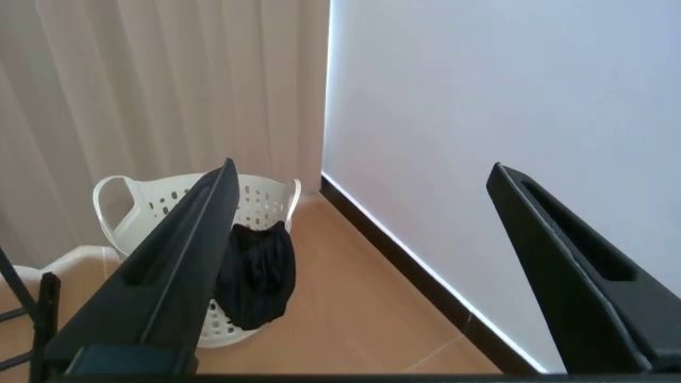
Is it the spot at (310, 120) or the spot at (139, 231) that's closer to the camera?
spot at (139, 231)
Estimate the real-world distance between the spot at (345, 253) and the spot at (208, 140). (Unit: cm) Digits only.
59.0
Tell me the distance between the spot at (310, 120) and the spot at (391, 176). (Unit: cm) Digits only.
40.5
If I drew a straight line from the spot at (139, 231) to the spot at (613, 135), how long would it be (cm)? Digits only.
100.5
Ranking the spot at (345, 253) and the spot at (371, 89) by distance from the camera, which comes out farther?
spot at (345, 253)
